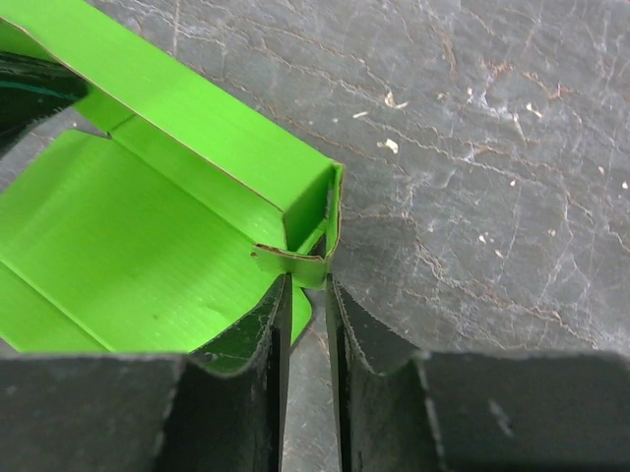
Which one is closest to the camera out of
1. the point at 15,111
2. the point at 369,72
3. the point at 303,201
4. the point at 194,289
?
the point at 303,201

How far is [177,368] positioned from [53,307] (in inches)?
7.21

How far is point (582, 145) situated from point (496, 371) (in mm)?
208

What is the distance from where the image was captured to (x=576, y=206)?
18.8cm

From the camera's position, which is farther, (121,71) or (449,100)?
(449,100)

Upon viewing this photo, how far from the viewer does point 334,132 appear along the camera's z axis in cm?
19.7

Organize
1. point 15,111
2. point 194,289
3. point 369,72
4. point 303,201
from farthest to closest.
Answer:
point 369,72, point 194,289, point 15,111, point 303,201

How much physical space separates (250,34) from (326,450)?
0.701ft

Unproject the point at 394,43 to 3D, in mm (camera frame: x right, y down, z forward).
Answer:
(43, -103, 205)

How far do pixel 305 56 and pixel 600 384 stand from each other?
20.6cm

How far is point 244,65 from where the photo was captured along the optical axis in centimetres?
20.5

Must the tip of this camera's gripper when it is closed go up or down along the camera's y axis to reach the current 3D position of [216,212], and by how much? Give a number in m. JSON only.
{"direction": "up", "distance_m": 0.030}

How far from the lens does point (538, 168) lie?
0.629 ft

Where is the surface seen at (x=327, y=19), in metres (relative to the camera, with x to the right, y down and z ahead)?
(0.008, -0.119, 0.208)

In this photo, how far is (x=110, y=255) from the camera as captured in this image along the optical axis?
18.5cm

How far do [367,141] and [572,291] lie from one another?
122 mm

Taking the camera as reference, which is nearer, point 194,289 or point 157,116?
point 157,116

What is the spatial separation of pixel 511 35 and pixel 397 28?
6.1cm

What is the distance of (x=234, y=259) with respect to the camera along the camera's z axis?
18.4cm

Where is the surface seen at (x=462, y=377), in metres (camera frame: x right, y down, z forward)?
(0.013, 0.012, 0.033)

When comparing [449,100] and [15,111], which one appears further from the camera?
[449,100]

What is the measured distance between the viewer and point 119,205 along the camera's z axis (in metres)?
0.191

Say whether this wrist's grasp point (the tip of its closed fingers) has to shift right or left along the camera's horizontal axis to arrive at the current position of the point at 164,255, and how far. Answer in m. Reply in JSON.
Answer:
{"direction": "left", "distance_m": 0.069}

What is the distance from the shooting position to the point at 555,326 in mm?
179

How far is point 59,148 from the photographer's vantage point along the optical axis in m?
0.198

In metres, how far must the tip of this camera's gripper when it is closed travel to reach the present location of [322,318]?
0.039

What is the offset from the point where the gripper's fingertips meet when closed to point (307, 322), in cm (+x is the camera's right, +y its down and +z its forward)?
(0.0, 2.2, 3.0)
